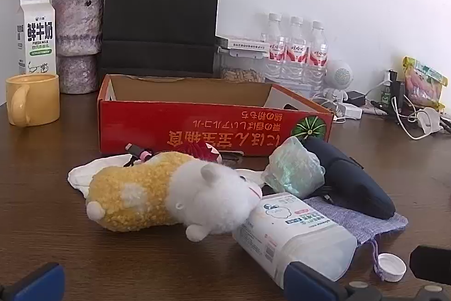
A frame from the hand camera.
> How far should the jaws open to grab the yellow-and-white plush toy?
approximately 2.3 in
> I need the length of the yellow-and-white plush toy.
approximately 5.1 in
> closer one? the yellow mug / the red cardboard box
the red cardboard box
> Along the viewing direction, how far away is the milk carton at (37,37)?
approximately 25.7 in
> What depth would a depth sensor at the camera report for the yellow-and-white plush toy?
approximately 9.8 in
